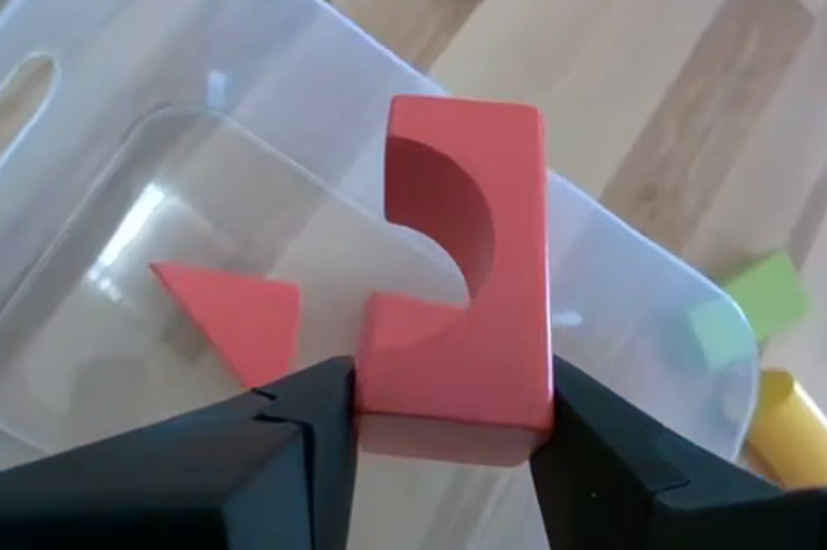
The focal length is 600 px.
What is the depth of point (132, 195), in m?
0.188
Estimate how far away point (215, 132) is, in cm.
19.7
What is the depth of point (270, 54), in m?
0.205
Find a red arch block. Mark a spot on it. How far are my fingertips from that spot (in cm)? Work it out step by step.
Where the fingertips would meet: at (437, 386), depth ≈ 11.0 cm
Red arch block: at (452, 362), depth ≈ 8.6 cm
Ahead = object depth - fingertip depth = 8.6 - 11.0 = -2.4 cm
Right of the fingertips ≈ 0.0 cm
Down from the fingertips ≈ -0.7 cm
Distance = √(ahead² + right² + down²) = √((-2.4)² + 0.0² + (-0.7)²) = 2.5 cm
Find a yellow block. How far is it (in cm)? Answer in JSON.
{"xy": [805, 451], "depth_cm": 23.5}
